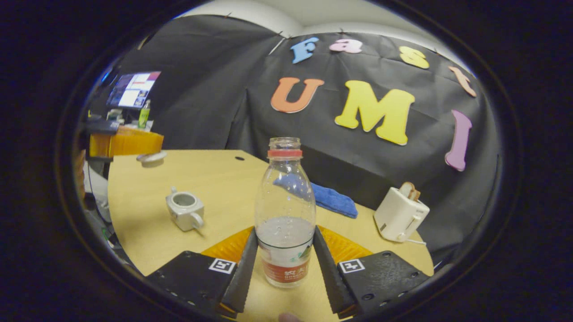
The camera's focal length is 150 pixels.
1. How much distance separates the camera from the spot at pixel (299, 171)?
12.2cm
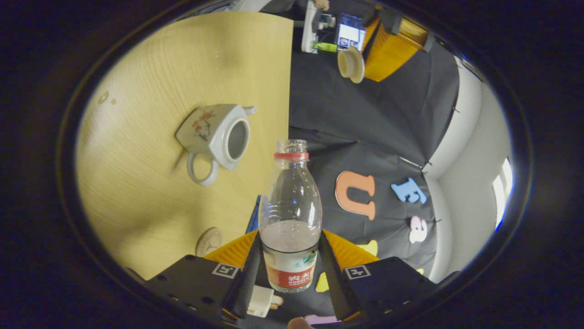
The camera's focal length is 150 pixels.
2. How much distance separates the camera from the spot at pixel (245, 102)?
30.2cm
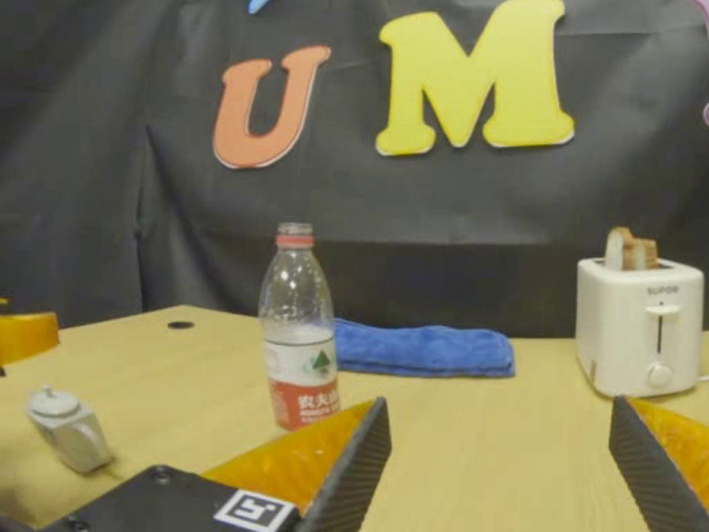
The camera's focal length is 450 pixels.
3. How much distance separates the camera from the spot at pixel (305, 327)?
34.9cm
